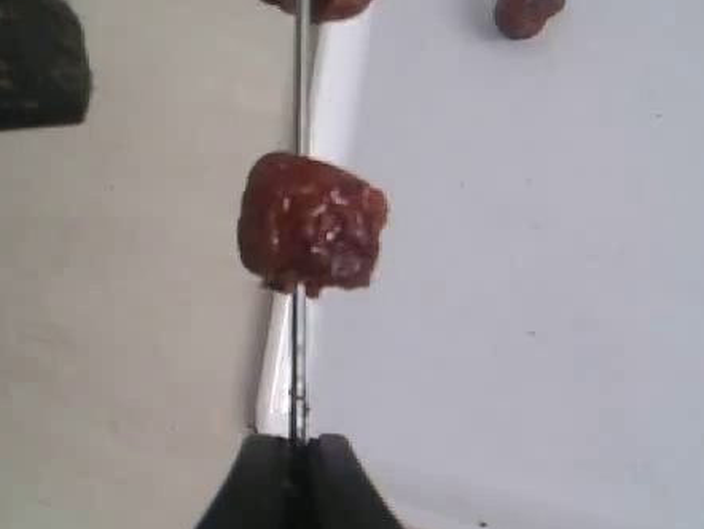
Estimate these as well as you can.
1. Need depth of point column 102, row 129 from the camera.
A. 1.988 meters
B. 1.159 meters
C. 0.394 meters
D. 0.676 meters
C
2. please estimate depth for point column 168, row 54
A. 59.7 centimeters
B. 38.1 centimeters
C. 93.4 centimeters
B
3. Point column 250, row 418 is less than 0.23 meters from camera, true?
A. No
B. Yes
A
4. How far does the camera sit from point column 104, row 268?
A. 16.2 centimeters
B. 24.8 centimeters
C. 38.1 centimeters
C
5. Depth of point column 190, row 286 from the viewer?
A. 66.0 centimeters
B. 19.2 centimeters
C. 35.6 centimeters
C
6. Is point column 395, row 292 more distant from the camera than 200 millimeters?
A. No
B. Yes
B
